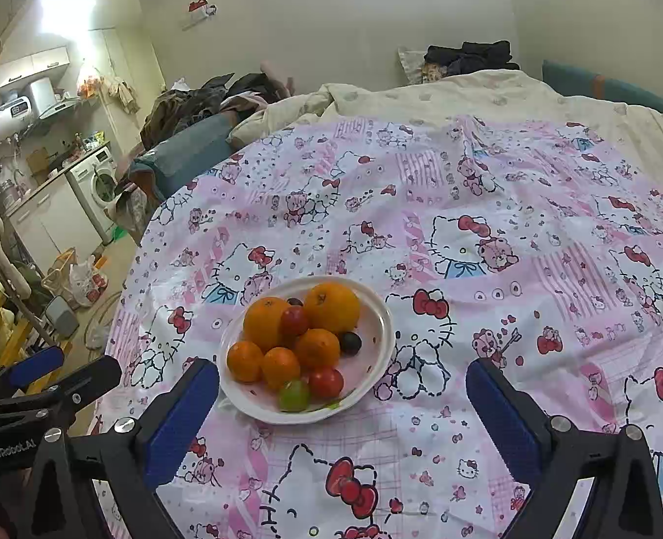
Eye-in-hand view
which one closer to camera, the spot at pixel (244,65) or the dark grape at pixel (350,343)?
The dark grape at pixel (350,343), by the look of it.
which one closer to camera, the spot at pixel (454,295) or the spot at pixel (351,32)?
The spot at pixel (454,295), by the look of it.
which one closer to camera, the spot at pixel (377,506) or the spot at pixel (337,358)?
The spot at pixel (377,506), by the look of it.
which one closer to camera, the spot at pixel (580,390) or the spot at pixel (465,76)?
The spot at pixel (580,390), by the look of it.
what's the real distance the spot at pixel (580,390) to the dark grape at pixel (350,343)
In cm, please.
~24.3 cm
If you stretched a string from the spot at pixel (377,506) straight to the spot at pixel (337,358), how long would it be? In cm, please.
About 15.2 cm apart.
